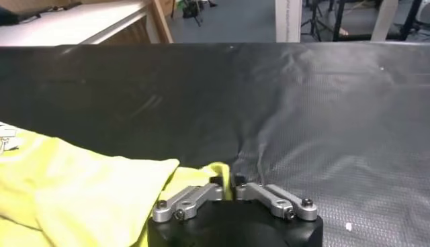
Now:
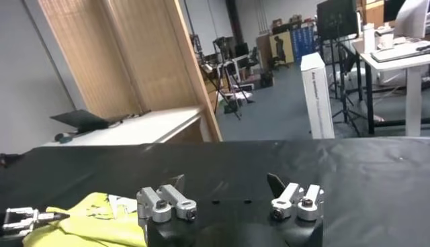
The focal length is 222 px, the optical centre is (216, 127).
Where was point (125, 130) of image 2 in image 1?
[42, 28]
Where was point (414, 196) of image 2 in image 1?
[392, 117]
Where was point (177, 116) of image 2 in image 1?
[115, 12]
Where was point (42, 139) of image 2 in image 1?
out of view
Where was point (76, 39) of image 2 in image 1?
out of view
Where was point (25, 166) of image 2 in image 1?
out of view
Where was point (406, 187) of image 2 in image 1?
[385, 105]
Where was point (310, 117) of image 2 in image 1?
[277, 22]
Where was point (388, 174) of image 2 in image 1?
[364, 88]
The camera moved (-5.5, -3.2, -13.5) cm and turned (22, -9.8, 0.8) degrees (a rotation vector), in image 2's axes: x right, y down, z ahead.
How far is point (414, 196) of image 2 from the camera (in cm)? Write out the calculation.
In image 1: (392, 117)
Lens distortion: small
Corrected for the turn = (392, 117) rotated by (-22, 9.8, -0.8) degrees = (480, 208)
Parallax in x = 480 - 414 = 66 px
Pixels from centre = 480 - 216 = 264 px
Depth = (focal length × move right - pixels from centre × move ahead) / parallax = (222 × (-5.5) - 264 × (-13.5)) / 66 = (-1221 - (-3564)) / 66 = 2343 / 66 = 35.5 cm
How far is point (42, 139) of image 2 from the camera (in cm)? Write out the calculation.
In image 1: out of view, so can't triangulate
Estimated depth ≈ 301.6 cm
